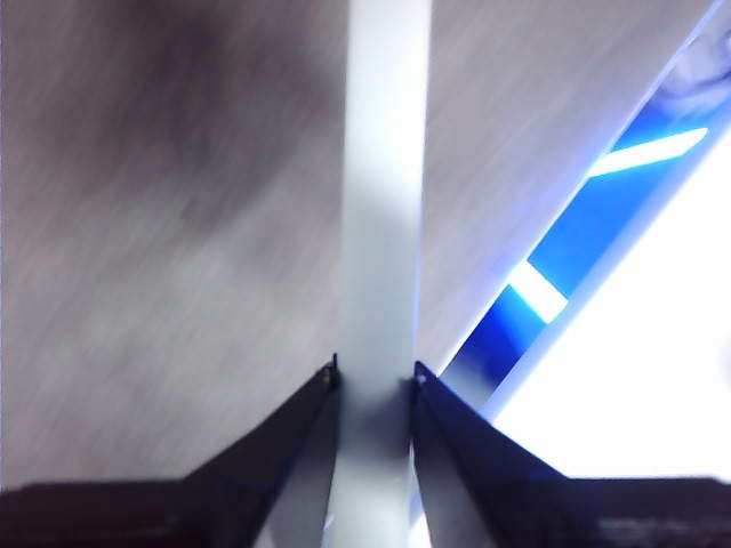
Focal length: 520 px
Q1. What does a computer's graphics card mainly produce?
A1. Images for the display

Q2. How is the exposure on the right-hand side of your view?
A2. It is overexposed, with a large area washed out to pure white.

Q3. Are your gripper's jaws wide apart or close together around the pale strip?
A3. Close together

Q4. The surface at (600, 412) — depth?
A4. Roughly 27.3 cm from the viewpoint.

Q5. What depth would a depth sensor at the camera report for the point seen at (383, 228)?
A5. It's 10.9 cm away.

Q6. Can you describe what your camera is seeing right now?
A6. A long, pale, blurry strip runs down the middle of the view, passing between the dark jaws of my gripper at the bottom. Behind it is a greyish-brown surface with a darker patch at the upper left. On the right there is a diagonal band of vivid blue with bright white bars, next to a glaring white area.

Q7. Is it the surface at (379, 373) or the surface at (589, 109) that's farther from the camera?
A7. The surface at (589, 109), by depth.

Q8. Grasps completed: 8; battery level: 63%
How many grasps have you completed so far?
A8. I have completed 8 grasps.

